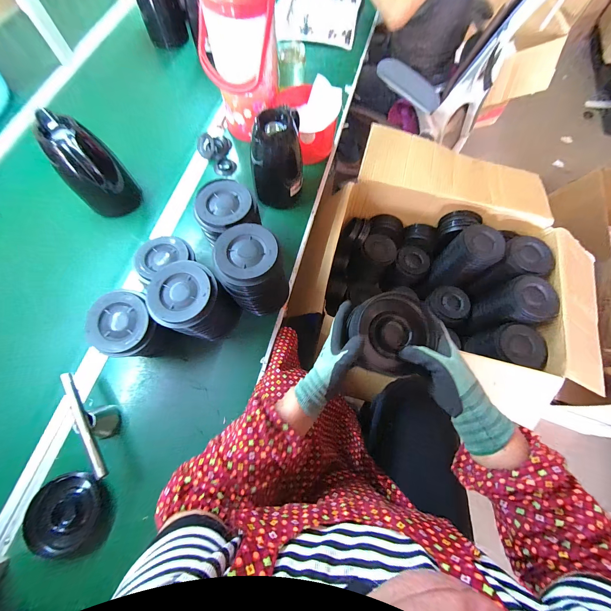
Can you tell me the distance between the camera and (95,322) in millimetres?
479

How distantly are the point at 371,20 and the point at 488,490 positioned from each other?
4.748 ft

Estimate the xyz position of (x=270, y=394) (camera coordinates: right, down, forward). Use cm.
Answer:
(-6.2, 15.9, 48.0)

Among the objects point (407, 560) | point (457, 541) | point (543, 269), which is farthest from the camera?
point (543, 269)

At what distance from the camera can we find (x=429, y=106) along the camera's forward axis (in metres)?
1.009

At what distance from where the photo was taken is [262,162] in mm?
613

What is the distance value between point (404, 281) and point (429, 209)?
241 mm

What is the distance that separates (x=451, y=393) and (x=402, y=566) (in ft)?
0.634

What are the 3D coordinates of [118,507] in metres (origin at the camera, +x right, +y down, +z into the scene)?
(-0.345, 0.373, 0.497)

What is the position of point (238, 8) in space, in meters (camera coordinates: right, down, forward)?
(-0.136, -0.603, 0.547)

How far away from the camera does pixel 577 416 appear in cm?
115.8

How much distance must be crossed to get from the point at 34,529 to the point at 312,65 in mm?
1341

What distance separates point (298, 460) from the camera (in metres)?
0.393

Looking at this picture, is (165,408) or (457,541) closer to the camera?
(457,541)

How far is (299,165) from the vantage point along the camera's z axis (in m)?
0.644

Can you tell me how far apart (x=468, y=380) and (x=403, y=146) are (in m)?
0.795

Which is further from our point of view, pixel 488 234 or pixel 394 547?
pixel 488 234

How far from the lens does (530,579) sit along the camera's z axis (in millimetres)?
305

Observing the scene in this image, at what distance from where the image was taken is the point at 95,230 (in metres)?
0.722

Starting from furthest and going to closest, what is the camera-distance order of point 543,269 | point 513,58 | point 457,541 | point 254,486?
point 513,58, point 543,269, point 254,486, point 457,541

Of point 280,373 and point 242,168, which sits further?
point 242,168

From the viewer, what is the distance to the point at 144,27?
89.7 centimetres

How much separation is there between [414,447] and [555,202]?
1.681 metres
